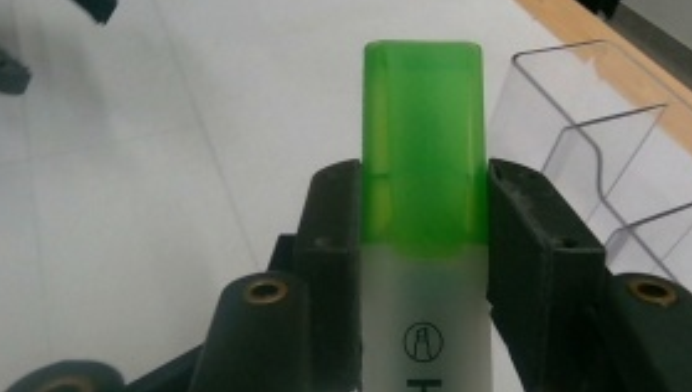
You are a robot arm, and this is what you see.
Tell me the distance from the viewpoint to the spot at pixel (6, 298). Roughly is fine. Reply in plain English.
The spot at pixel (6, 298) is at a depth of 0.25 m.
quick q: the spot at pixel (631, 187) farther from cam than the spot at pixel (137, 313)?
yes
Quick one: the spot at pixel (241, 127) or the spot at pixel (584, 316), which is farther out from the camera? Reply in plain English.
Between the spot at pixel (584, 316) and the spot at pixel (241, 127), the one lying at greater depth is the spot at pixel (241, 127).
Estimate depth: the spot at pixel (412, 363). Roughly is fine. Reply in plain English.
The distance from the camera to the spot at pixel (412, 363) is 0.09 m.
